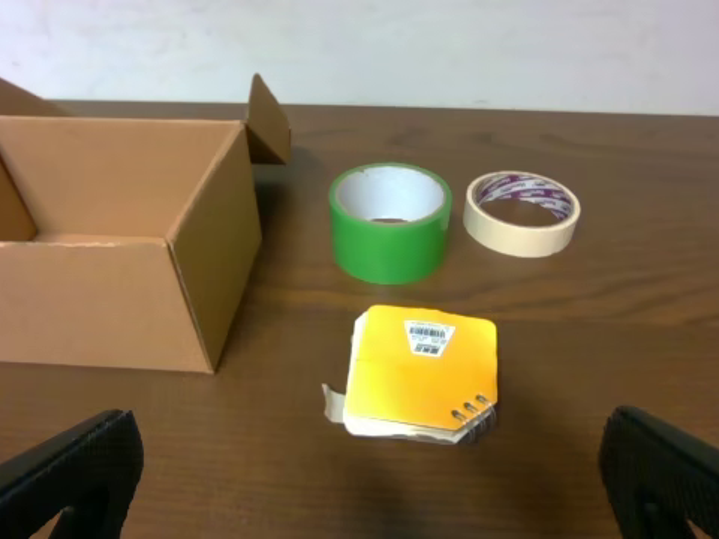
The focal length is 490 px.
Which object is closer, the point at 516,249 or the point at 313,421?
the point at 313,421

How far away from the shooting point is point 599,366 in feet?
0.97

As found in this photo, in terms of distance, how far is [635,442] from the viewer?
0.08 metres

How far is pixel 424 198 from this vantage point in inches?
15.06

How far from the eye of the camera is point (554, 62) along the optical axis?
0.55 meters

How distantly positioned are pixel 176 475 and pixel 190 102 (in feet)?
1.63

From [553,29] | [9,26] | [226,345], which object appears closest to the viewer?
[226,345]

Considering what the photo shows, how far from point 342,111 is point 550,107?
253 mm

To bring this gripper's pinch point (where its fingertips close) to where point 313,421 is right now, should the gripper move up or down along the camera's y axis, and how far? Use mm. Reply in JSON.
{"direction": "down", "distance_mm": 49}

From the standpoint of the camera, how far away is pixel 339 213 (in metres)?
0.34

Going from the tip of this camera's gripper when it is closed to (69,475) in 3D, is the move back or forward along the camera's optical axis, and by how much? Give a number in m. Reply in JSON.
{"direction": "back", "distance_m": 0.019}

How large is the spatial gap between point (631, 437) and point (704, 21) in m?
0.61

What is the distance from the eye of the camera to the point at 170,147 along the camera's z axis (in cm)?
33.9

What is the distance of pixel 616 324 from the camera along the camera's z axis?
32.1 centimetres

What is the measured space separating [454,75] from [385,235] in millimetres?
333

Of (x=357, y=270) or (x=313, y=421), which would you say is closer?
(x=313, y=421)

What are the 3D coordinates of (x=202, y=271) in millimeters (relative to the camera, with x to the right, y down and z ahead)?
(-86, 1, 268)

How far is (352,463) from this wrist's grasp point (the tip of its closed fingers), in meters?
0.17

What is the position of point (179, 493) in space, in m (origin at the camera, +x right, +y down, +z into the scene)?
(-0.089, 0.110, 0.239)

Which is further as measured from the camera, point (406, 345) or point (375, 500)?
point (406, 345)

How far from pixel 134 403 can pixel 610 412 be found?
270 millimetres

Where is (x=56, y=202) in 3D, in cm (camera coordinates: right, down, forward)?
(-23.8, -5.2, 38.2)

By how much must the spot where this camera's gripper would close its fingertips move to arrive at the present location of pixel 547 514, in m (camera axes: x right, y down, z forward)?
(0.088, 0.082, 0.134)

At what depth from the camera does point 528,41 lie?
0.54m

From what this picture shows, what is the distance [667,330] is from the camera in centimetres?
31.6

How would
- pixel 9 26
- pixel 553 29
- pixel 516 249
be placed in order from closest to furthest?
pixel 516 249 < pixel 553 29 < pixel 9 26

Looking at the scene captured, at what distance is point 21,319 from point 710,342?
0.42 m
